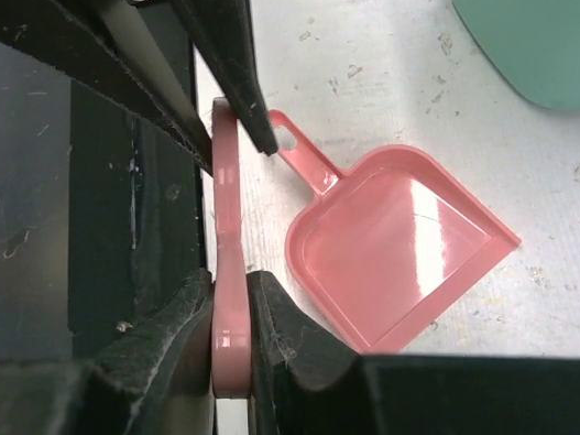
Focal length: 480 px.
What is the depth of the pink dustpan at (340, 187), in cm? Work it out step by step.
True size ≈ 20.2 cm
Edges: (273, 111), (447, 307)
Apparent size = √((447 - 273)² + (307 - 111)²) = 262 px
Depth = focal length · true size / apparent size = 480 · 20.2 / 262 = 37.0 cm
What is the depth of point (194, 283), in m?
0.127
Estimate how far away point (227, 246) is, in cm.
13.5
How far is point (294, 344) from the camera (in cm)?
8.8
